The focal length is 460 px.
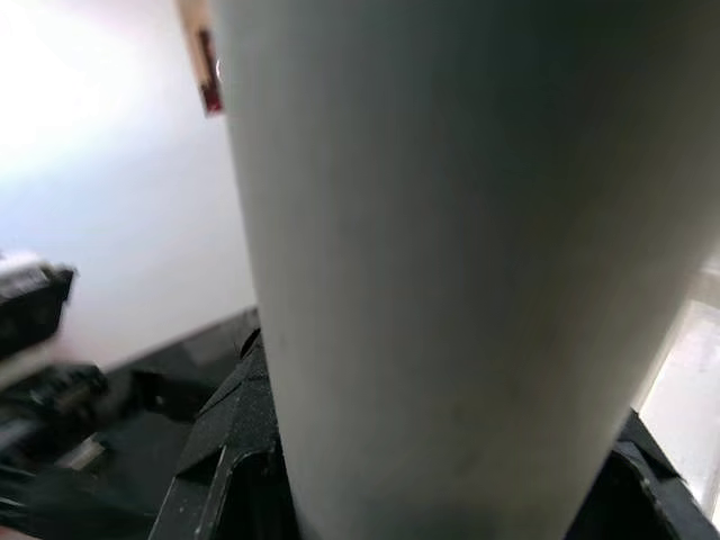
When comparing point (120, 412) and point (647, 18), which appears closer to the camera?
point (647, 18)

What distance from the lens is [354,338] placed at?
4.8cm

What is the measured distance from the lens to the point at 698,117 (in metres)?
0.04

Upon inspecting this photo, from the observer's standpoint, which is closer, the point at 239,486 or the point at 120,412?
the point at 239,486

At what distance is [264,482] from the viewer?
0.06m

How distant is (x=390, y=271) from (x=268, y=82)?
20 millimetres

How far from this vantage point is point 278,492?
0.202ft

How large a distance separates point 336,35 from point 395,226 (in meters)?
0.02

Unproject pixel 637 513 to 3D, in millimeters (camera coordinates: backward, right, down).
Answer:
(-61, 38, 33)

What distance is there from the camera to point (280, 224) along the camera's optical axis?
47mm

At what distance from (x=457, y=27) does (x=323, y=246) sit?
22mm

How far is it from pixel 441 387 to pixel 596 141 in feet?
0.09

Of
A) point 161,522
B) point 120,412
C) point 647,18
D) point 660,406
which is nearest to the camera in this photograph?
point 647,18

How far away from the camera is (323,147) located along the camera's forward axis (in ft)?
0.13

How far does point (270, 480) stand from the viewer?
0.06 metres

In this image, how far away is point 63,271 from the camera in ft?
0.69

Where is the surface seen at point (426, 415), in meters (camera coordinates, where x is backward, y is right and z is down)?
(-0.050, 0.008, 0.017)

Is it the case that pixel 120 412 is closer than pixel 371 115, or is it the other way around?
pixel 371 115

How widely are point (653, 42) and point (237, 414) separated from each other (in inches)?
2.53

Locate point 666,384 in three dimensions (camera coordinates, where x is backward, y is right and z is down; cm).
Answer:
(-36.6, 25.1, 9.6)

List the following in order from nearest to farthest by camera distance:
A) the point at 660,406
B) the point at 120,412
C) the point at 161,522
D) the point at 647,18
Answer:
1. the point at 647,18
2. the point at 161,522
3. the point at 120,412
4. the point at 660,406

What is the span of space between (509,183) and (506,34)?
11mm

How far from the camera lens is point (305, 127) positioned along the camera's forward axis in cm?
4.0
